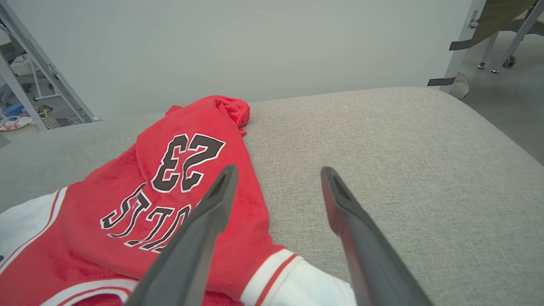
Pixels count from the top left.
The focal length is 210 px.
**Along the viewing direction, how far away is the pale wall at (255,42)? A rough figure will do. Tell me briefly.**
Depth: 53 cm.

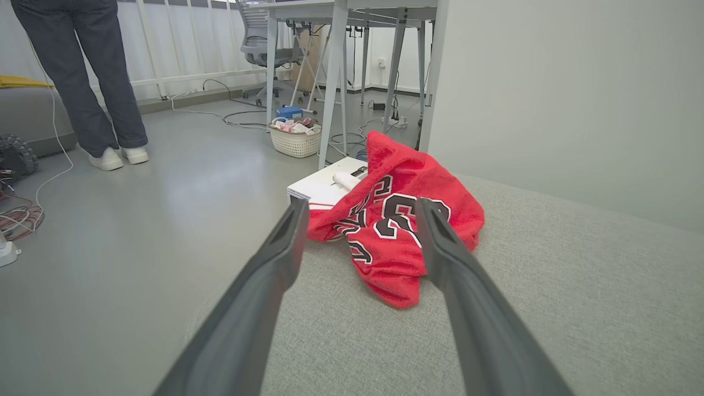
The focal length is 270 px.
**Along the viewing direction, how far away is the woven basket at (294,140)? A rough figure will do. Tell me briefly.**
Depth: 143 cm.

